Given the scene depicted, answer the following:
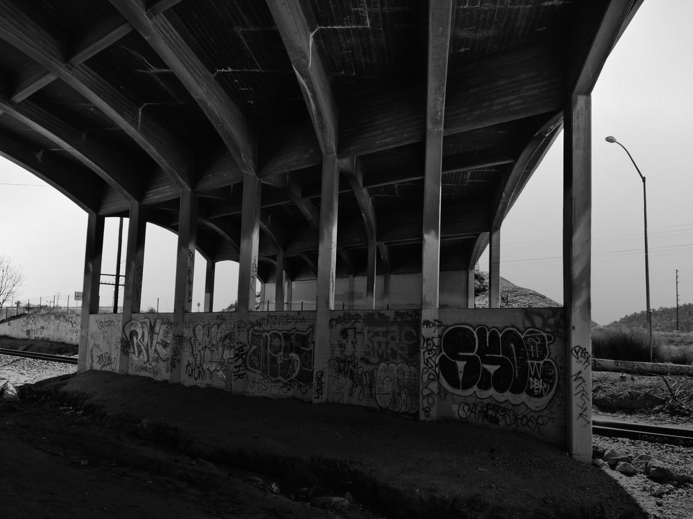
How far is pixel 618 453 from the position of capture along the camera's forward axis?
9.45m

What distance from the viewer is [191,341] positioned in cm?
1609

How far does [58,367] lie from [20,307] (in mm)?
35951

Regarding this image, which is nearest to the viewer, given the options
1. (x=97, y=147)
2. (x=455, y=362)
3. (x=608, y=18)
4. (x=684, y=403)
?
(x=608, y=18)

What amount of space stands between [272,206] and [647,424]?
18.2m

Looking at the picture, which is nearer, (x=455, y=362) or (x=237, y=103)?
(x=455, y=362)

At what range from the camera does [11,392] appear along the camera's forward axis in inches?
611

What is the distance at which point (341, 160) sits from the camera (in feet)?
46.7

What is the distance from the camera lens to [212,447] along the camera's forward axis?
9.89m

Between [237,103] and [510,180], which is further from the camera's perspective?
[510,180]

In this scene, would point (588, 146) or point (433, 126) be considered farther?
point (433, 126)

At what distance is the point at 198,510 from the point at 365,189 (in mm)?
14341

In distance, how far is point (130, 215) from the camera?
63.4 feet

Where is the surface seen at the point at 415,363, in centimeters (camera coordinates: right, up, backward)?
(174, -263, -1119)

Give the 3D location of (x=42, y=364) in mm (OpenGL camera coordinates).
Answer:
(-17001, -5859, -24812)

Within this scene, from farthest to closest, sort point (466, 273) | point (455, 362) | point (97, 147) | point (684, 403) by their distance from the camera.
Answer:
point (466, 273) → point (97, 147) → point (684, 403) → point (455, 362)

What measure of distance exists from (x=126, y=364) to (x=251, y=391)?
727cm

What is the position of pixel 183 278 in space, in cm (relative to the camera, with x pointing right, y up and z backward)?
(-627, -72, -1709)

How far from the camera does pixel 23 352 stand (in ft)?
96.5

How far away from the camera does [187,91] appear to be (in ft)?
45.1

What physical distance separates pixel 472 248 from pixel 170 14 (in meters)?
23.1

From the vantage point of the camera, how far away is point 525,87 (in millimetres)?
10930

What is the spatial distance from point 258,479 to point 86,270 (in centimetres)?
1636
